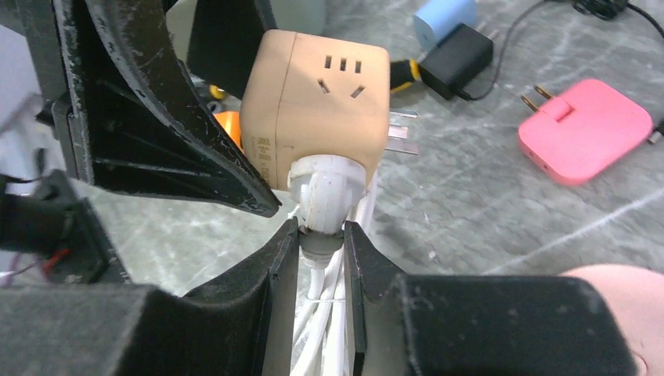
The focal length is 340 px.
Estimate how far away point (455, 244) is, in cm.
24.6
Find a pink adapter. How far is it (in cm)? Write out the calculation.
Position in the image: (589, 125)
Edges: (559, 95), (609, 165)
Size in the image = sqrt((609 - 559)**2 + (165 - 95)**2) = 86 px
True size ~ 5.7 cm
Depth = focal length * true size / size in the image = 340 * 5.7 / 86 = 22.5 cm
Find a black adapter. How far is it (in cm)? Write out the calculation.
Position in the image: (460, 58)
Edges: (438, 43), (475, 77)
Size in the image = sqrt((475 - 438)**2 + (77 - 43)**2) = 50 px
True size ~ 4.0 cm
Depth = focal length * true size / size in the image = 340 * 4.0 / 50 = 27.2 cm
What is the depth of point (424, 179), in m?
0.269
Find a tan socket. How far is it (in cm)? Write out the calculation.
Position in the image: (314, 110)
Edges: (242, 103), (389, 128)
Size in the image = sqrt((389 - 242)**2 + (128 - 103)**2) = 149 px
True size ~ 5.7 cm
Depth = focal length * true size / size in the image = 340 * 5.7 / 149 = 13.0 cm
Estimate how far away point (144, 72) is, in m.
0.092
